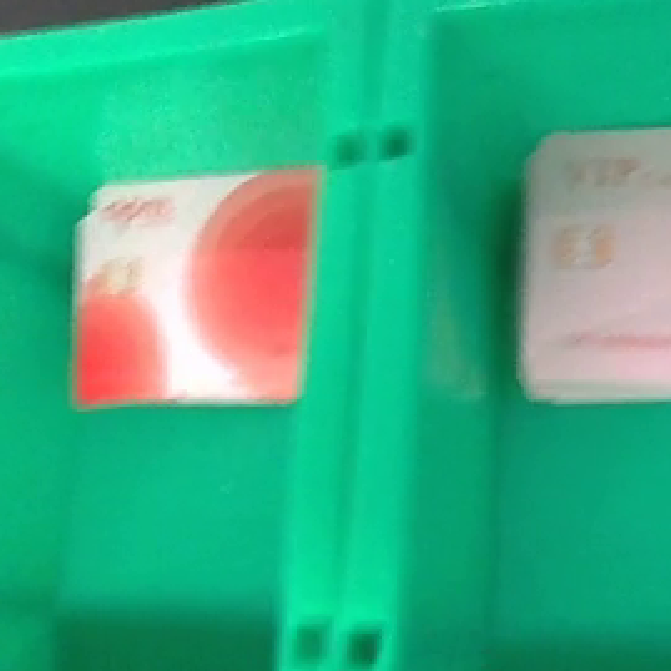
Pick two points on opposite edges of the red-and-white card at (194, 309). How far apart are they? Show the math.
Physical size ≈ 5.9 cm
Endpoints: (194, 178), (194, 402)
Apparent size = 402 − 178 = 224 px
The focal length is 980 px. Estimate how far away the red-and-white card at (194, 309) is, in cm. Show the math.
Distance from the camera = focal length × physical size / apparent size = 980 × 5.9 / 224 = 25.8 cm
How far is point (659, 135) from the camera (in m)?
0.212
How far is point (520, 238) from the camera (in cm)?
22.6
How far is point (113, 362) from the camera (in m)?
0.253
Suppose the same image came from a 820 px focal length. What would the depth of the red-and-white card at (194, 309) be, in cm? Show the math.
Distance from the camera = focal length × physical size / apparent size = 820 × 5.9 / 224 = 21.6 cm
